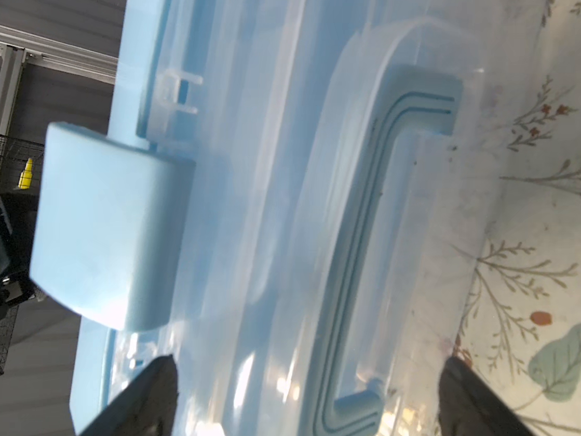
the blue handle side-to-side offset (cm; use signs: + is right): 3
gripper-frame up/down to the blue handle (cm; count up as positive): 6
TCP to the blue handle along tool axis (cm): 4
